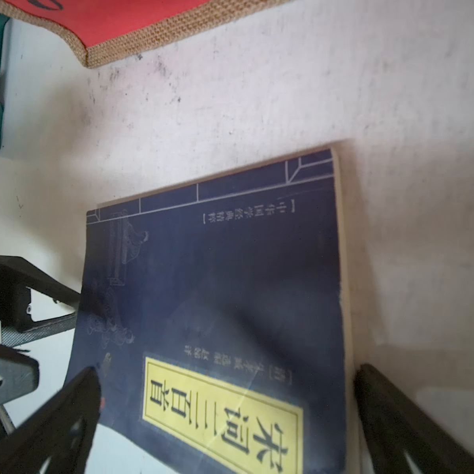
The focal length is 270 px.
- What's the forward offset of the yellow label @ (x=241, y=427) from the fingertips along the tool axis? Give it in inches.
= 0.3
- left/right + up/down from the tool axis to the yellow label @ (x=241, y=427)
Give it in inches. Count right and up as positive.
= [+0.3, -1.5]
